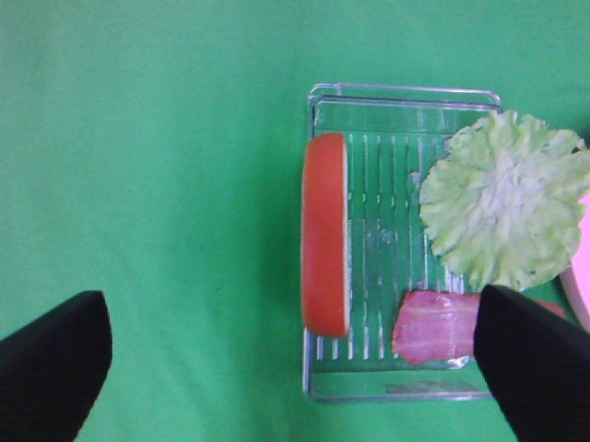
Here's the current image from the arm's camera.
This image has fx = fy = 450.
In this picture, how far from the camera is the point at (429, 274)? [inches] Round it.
Roughly 13 in from the viewpoint.
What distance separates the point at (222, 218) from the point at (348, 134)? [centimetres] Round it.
I get 11 cm.
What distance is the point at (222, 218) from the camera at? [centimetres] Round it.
That's 32 cm.
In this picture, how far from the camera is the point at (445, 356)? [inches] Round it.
The point at (445, 356) sits about 13 in away.
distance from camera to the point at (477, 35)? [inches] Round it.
Estimated at 15 in.
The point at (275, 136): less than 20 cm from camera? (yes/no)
no
